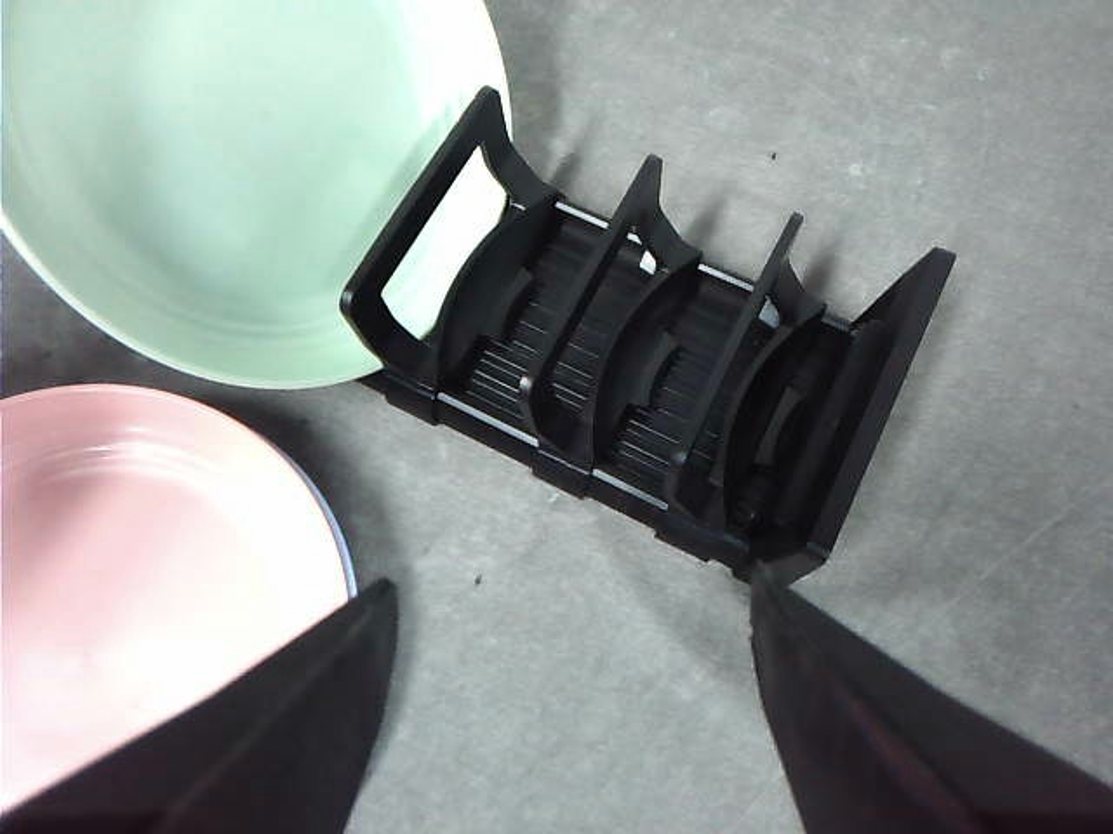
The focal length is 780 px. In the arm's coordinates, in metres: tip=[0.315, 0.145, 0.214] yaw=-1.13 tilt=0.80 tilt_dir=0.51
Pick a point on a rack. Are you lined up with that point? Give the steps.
Rack: at (644, 372)
Where the gripper would land if lowered vertically: (605, 701)
Error right in the picture ≈ 0.018 m
Error up in the picture ≈ 0.125 m
Picture right, in the arm's axes = (cos(yaw), sin(yaw)) = (cos(-1.13), sin(-1.13)) = (0.427, -0.904)
Picture up, in the arm's axes = (-sin(yaw), cos(yaw)) = (0.904, 0.427)
Move = error right * picture right + error up * picture up = 0.018 * (0.427, -0.904) + 0.125 * (0.904, 0.427) = (0.121, 0.037) m
Target = tip + move = (0.315, 0.145) + (0.121, 0.037) = (0.436, 0.182) m
Length of the move = sqrt(0.121^2 + 0.037^2) = 0.127 m
Lined up (within 0.02 m)? 0.127 >= 0.02, so no
